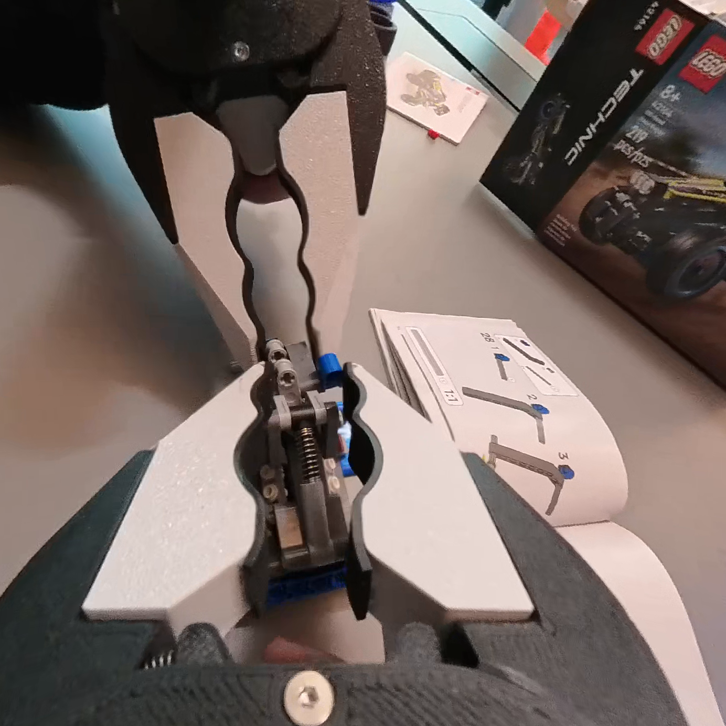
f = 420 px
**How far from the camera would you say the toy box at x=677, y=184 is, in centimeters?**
31.1 cm

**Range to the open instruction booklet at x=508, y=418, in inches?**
8.5 in

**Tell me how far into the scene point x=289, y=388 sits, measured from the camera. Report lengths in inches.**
5.7 in

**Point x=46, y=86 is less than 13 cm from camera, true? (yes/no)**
no

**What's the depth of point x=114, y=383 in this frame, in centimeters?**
17.6 cm

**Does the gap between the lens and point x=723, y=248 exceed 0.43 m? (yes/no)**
no

